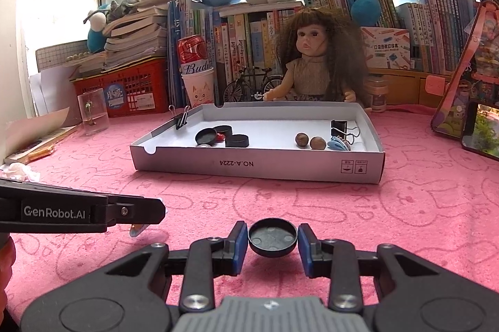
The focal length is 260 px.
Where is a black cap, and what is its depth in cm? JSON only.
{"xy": [236, 139], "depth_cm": 35.5}
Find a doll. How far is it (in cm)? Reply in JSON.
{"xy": [320, 52], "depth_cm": 46.0}
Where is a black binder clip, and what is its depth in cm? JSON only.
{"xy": [180, 118], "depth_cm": 40.9}
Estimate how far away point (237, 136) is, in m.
0.366
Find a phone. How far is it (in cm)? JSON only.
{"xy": [493, 130], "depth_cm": 28.3}
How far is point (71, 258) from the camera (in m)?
0.162
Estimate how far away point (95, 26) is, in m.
0.566
